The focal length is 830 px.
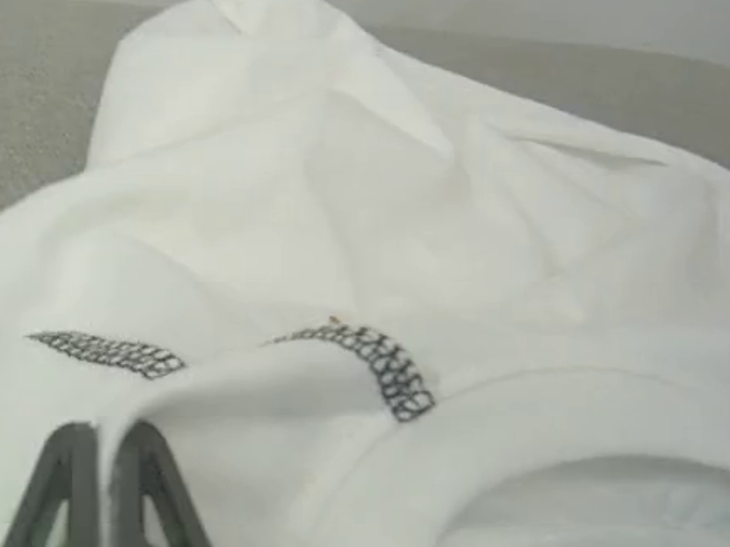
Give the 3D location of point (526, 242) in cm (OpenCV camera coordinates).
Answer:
(4.6, -0.9, 27.4)

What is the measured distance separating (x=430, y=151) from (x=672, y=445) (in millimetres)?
121

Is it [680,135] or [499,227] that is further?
[680,135]

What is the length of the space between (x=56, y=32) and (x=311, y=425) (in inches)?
10.05

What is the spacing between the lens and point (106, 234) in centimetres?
17.4

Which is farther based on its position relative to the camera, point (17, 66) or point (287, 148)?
point (17, 66)

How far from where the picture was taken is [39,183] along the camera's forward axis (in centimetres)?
22.8

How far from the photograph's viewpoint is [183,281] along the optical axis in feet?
0.566

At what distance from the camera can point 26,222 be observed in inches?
6.61

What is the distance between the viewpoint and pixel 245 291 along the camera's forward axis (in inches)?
7.43

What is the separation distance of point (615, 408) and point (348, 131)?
0.110 metres

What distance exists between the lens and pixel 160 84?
233 millimetres

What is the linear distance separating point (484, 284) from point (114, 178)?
0.113 meters

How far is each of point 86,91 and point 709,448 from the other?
0.724 ft

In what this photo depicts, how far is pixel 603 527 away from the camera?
17.5 cm

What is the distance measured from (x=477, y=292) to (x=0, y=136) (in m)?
0.149

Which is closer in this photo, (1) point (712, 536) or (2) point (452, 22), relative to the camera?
(1) point (712, 536)

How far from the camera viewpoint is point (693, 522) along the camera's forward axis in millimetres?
188

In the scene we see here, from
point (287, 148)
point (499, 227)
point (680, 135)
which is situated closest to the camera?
point (287, 148)

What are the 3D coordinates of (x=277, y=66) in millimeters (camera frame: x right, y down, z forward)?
(-26, -62, 255)

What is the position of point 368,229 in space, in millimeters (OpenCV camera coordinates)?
(0, -12, 232)

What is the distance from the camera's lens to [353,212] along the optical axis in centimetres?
23.0

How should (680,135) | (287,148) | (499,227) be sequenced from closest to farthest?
(287,148), (499,227), (680,135)
